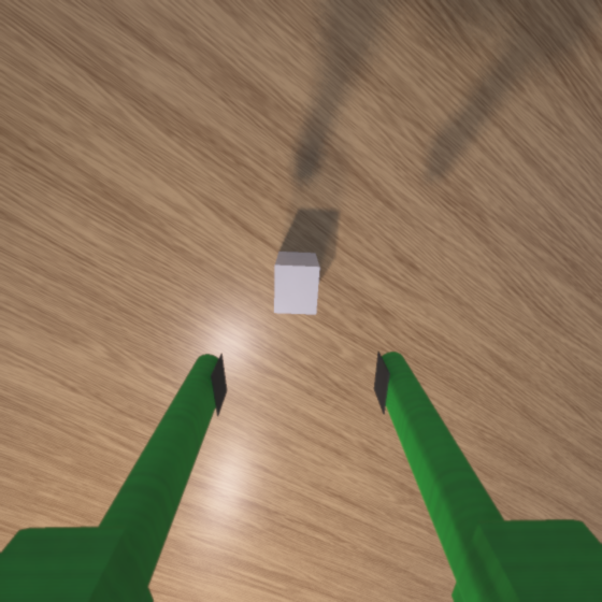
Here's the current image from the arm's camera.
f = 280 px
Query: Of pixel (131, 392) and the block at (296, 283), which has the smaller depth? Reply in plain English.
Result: It's the block at (296, 283).
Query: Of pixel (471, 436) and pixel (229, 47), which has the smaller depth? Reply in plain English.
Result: It's pixel (229, 47).
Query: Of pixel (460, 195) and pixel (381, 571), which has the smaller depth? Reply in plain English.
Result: It's pixel (460, 195).
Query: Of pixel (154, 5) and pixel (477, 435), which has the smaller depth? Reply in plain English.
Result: It's pixel (154, 5).
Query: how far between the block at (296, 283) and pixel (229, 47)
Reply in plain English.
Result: Somewhere around 16.0 cm.
